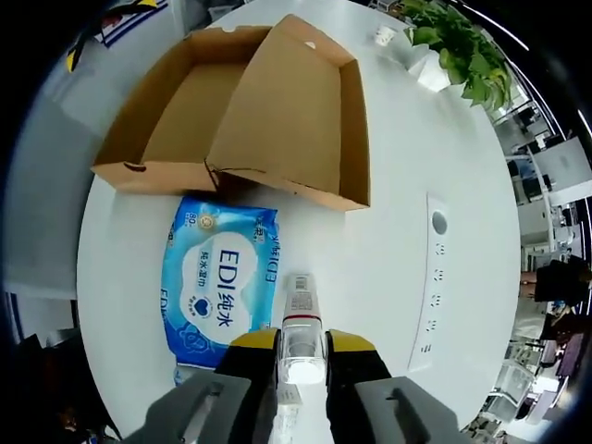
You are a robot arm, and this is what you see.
(1) What's the depth of the spot at pixel (454, 287) in this frame (m)? Round it.
Solution: 0.27 m
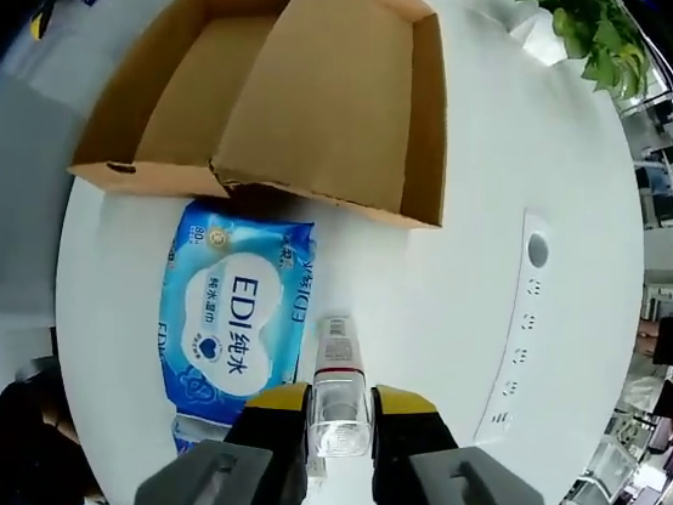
(2) What's the depth of the spot at pixel (335, 261) in this frame (m)? Round it.
Solution: 0.22 m
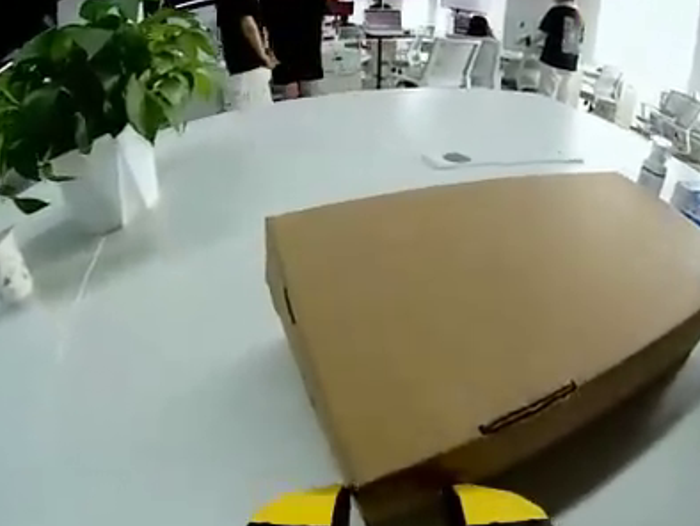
(3) What's the depth of the spot at pixel (354, 279) in this frame (m)? Round it.
Solution: 0.15 m
